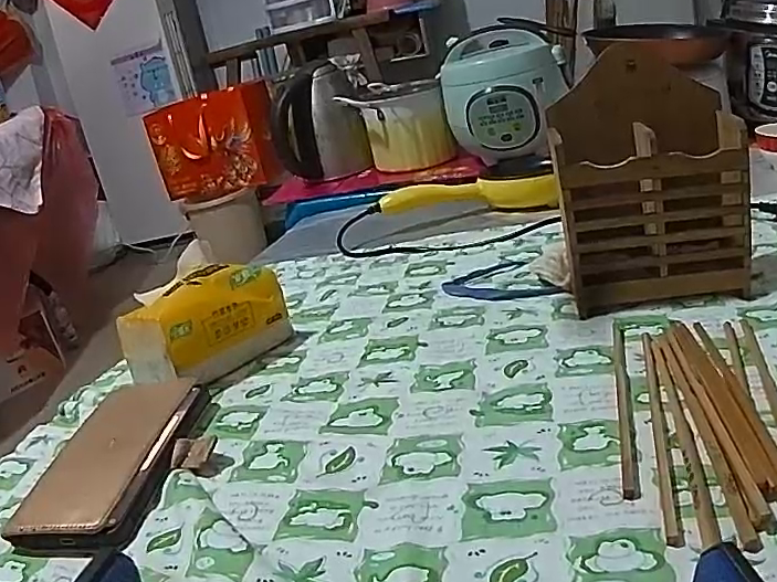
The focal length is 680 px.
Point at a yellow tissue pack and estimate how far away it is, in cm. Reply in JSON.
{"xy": [211, 320], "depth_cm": 50.0}
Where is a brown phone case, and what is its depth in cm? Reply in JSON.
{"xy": [95, 495], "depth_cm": 34.9}
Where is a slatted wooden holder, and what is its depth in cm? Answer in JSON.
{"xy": [648, 160], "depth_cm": 44.5}
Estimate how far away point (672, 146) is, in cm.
49.2
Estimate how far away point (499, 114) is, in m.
1.016
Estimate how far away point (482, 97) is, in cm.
101.1
